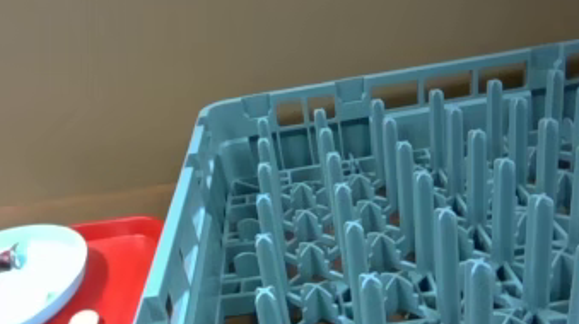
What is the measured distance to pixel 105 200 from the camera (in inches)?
24.73

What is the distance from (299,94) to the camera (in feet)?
1.821

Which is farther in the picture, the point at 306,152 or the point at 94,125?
the point at 94,125

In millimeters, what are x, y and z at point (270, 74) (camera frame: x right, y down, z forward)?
(-21, -93, 595)

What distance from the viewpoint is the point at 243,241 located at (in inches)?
18.49

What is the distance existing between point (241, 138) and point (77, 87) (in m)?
0.199

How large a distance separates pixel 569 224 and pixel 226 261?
25.5cm

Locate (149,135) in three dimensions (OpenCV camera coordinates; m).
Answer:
(-0.160, -0.030, 0.622)

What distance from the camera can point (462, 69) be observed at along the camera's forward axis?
1.818 feet

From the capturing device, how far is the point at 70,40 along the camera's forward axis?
1.901 ft

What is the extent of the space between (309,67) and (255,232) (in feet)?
0.669

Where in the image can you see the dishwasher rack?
(477, 254)

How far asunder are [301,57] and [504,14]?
0.673 feet

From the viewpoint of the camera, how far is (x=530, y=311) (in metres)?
0.346

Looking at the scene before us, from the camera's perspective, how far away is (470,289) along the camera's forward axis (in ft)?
0.926

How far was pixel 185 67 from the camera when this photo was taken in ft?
1.944

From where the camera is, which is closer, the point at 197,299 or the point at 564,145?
the point at 197,299

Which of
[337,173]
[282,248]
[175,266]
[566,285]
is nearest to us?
[175,266]
